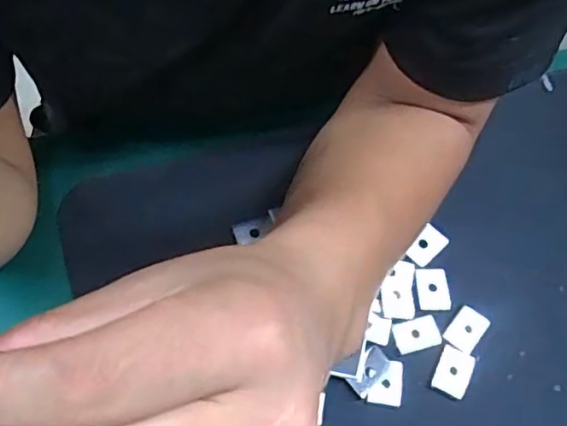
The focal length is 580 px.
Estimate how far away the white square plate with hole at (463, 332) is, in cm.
37.4
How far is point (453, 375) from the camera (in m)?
0.361
